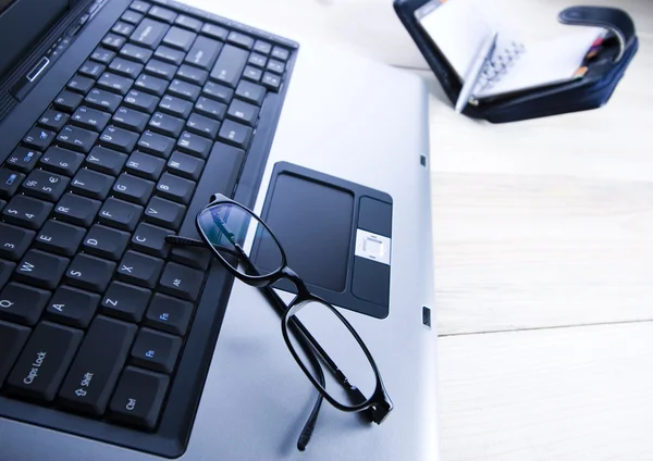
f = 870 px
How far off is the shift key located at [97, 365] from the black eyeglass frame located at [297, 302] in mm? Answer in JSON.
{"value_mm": 97}
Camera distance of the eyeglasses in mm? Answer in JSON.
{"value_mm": 427}
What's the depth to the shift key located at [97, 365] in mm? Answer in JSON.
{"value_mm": 378}
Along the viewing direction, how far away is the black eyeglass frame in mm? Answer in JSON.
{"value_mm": 416}
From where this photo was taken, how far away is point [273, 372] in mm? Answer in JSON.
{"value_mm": 405}
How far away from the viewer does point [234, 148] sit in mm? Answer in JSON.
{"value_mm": 477}
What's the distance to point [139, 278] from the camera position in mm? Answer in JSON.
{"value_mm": 405}
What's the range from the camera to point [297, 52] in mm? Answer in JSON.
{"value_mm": 555}
